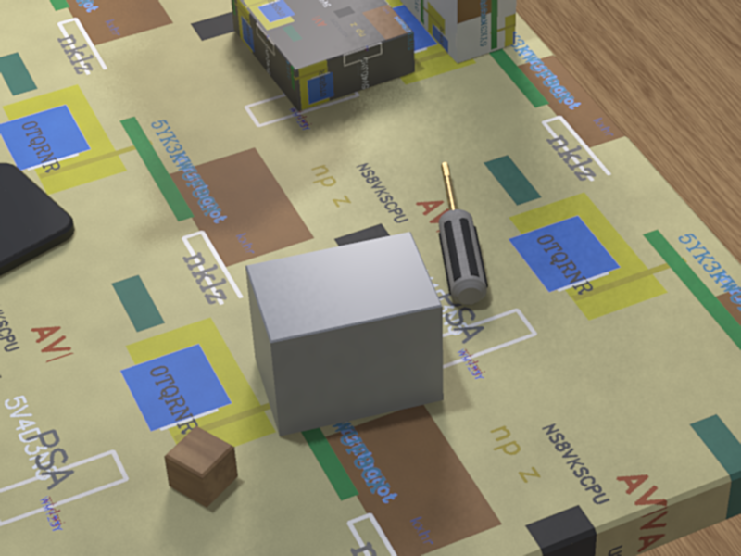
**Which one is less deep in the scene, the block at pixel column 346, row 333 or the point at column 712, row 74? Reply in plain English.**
The nearer to the camera, of the block at pixel column 346, row 333 and the point at column 712, row 74, is the block at pixel column 346, row 333.

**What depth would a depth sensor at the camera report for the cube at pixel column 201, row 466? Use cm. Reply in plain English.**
The photo places the cube at pixel column 201, row 466 at a depth of 81 cm.

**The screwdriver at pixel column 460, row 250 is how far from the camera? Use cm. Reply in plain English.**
The scene depth at the screwdriver at pixel column 460, row 250 is 91 cm.

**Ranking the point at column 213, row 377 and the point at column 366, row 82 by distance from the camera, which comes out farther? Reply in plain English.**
Comparing the point at column 366, row 82 and the point at column 213, row 377, the more distant object is the point at column 366, row 82.

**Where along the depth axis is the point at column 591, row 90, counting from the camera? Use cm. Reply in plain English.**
The distance between the lens and the point at column 591, row 90 is 231 cm.

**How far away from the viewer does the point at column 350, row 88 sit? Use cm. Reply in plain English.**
In camera coordinates, the point at column 350, row 88 has a depth of 102 cm.

